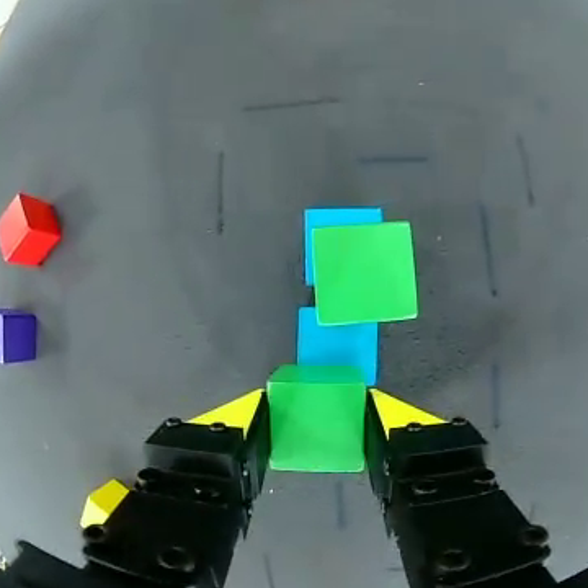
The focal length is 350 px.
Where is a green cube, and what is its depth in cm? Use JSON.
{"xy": [363, 260], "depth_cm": 10.0}
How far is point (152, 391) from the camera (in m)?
0.155
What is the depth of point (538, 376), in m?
0.151
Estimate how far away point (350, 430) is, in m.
0.094
